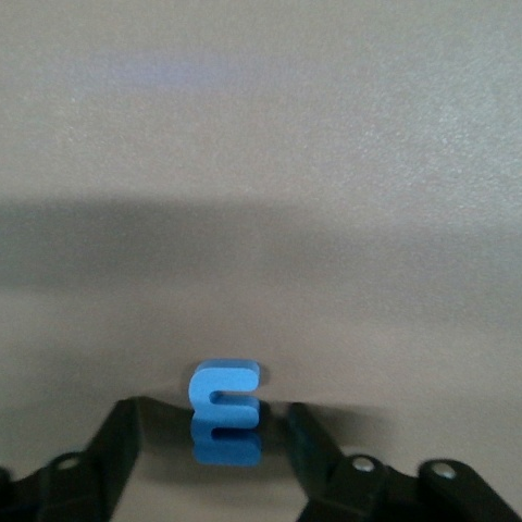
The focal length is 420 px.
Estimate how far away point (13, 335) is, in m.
0.158
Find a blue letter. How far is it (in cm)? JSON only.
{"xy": [225, 411], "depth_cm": 14.5}
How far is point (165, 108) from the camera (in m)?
0.137
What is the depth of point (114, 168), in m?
0.143
